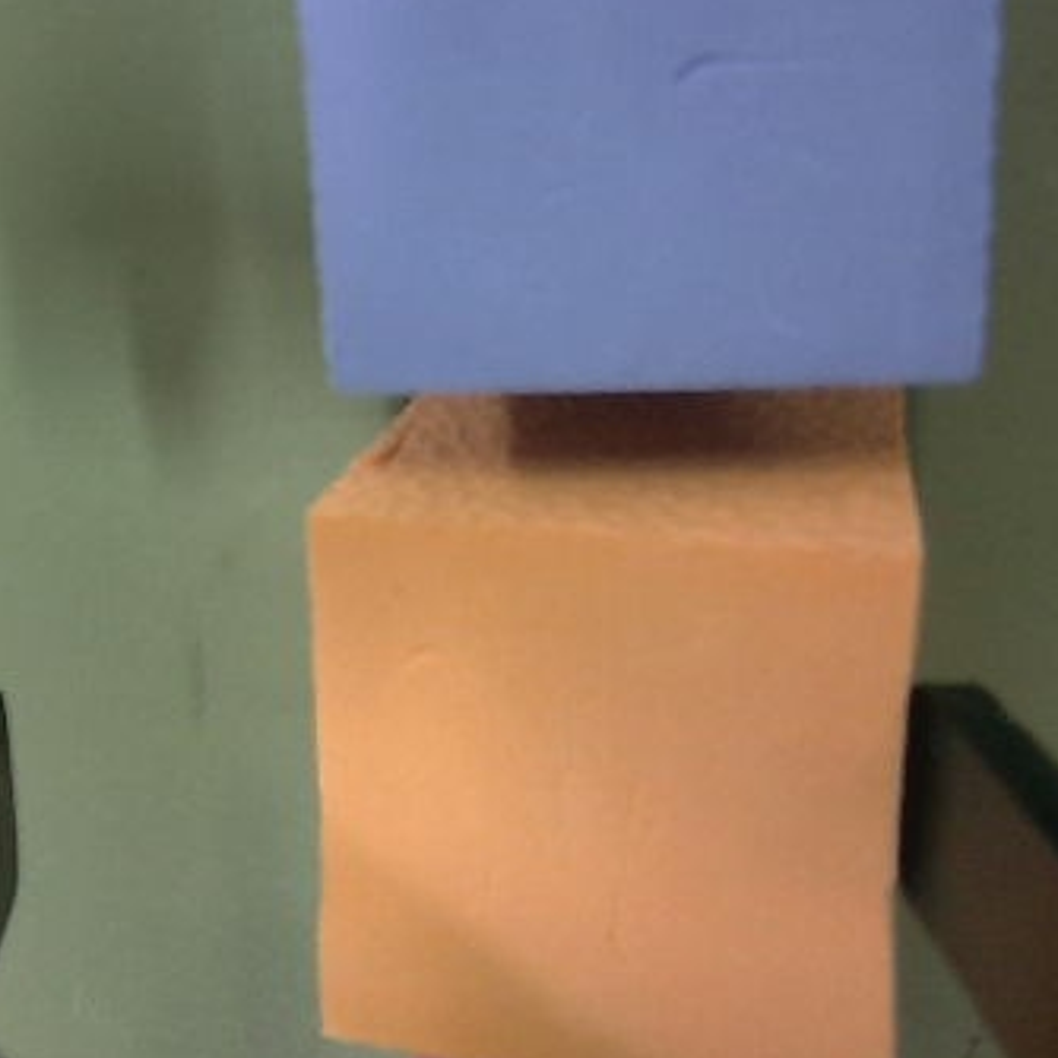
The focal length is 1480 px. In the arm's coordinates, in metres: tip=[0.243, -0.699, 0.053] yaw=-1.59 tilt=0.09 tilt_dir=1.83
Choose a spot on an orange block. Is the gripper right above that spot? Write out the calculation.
Orange block: pixel (616, 619)
Where the gripper would land: (455, 718)
Gap right in the image ~ 0.017 m
Gap up in the image ~ 0.016 m
Image right, in the arm's axes = (cos(yaw), sin(yaw)) = (cos(-1.59), sin(-1.59)) = (-0.019, -1.000)
Image up, in the arm's axes = (-sin(yaw), cos(yaw)) = (1.000, -0.019)
Move = gap right * image right + gap up * image up = 0.017 * (-0.019, -1.000) + 0.016 * (1.000, -0.019) = (0.016, -0.017) m
New position = tip + move = (0.243, -0.699) + (0.016, -0.017) = (0.259, -0.716) m
Length of the move = sqrt(0.016**2 + (-0.017)**2) = 0.023 m
Lined up (within 0.02 m)? 0.023 >= 0.02, so no
